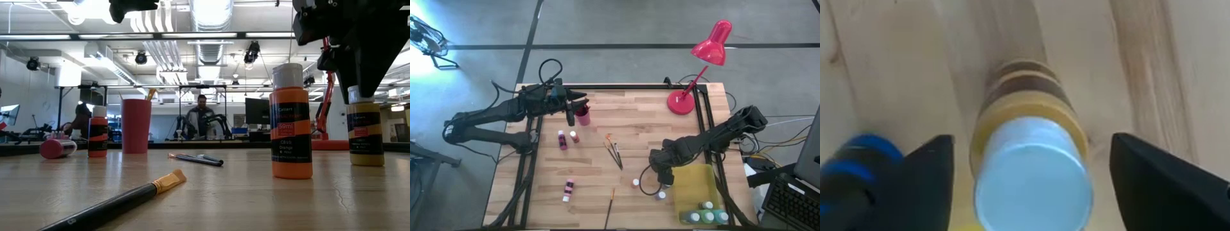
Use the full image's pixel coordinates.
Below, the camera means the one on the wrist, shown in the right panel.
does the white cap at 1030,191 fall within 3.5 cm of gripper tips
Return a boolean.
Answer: True
